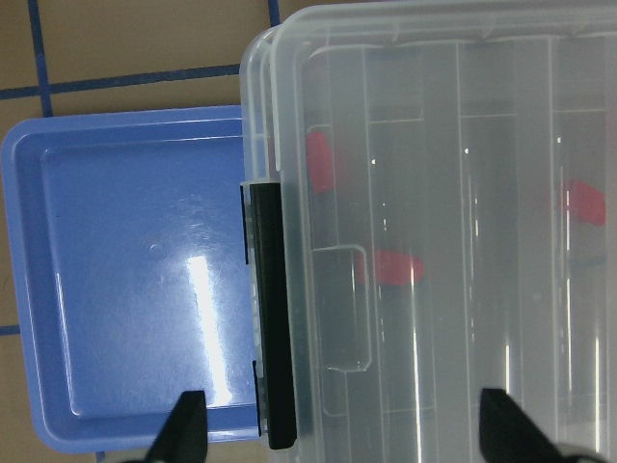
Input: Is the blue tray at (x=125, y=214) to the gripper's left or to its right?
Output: Left
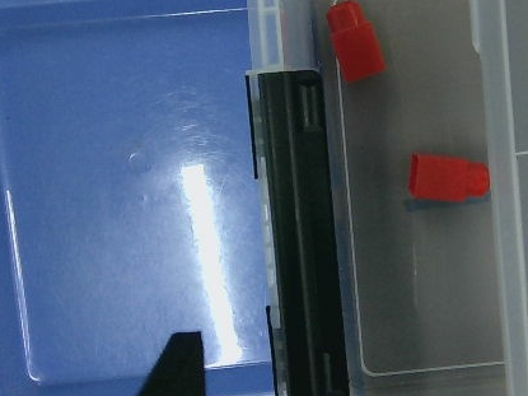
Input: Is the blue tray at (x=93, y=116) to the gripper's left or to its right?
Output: Left
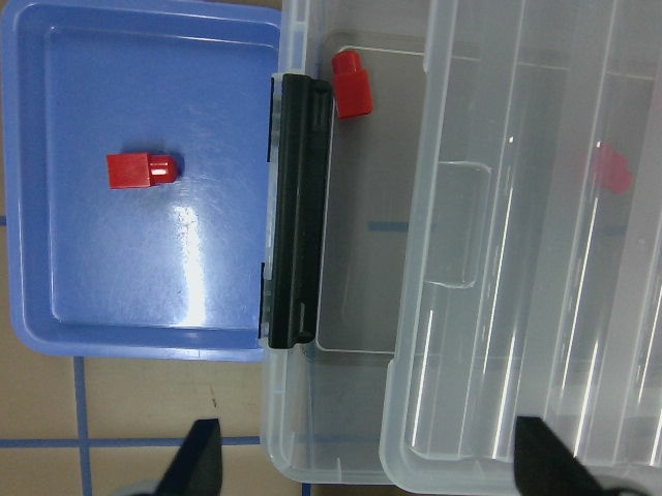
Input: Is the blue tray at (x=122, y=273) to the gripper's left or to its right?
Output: Left
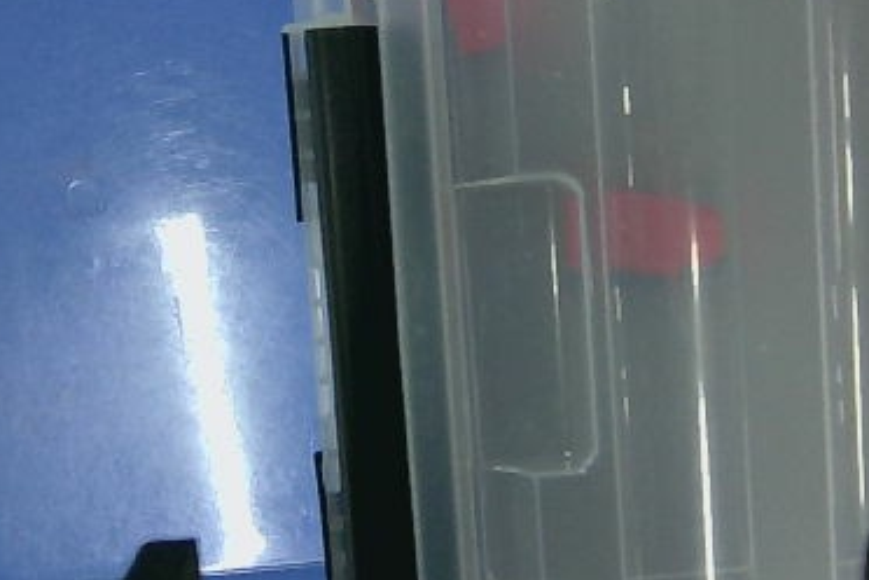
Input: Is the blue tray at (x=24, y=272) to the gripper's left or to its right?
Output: Left
